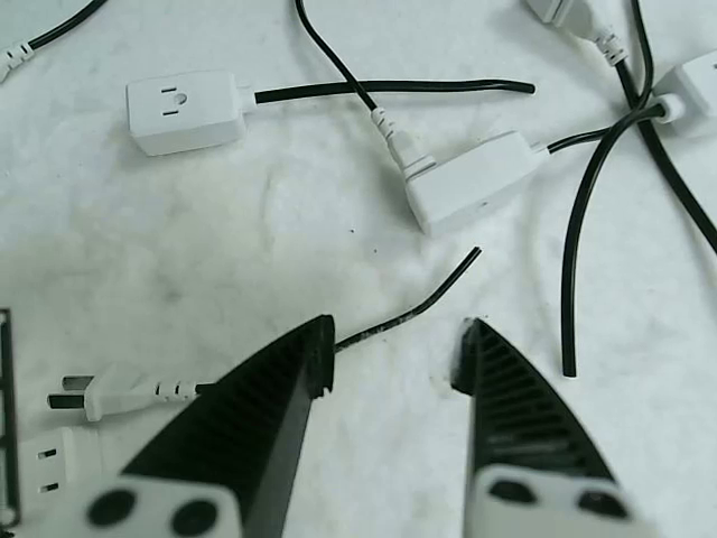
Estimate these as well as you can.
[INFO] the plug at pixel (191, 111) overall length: 6 cm.
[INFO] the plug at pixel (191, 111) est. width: 3 cm.
